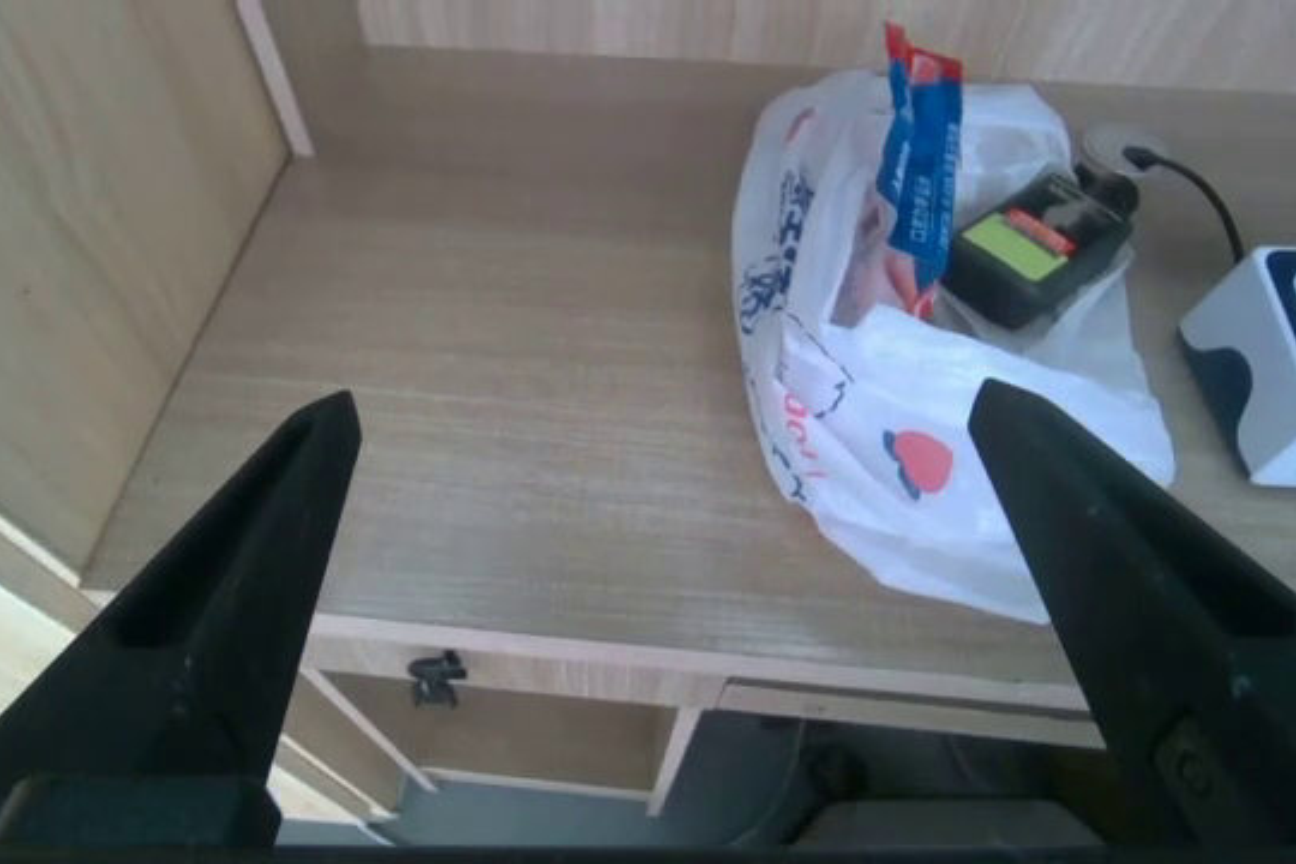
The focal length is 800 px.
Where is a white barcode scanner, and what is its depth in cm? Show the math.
Location: (1287, 361)
Edge pixels: (1267, 248), (1267, 483)
Apparent span = 483 − 248 = 235 px
Real span ≈ 11.8 cm
Distance = focal length × real span / apparent span = 800 × 11.8 / 235 = 40.2 cm
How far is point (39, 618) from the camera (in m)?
0.37
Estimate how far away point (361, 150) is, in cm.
54.4
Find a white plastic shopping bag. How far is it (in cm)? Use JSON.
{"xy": [903, 445], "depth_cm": 30.7}
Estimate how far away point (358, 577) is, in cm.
36.9
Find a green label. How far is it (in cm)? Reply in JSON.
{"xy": [1033, 253], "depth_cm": 43.8}
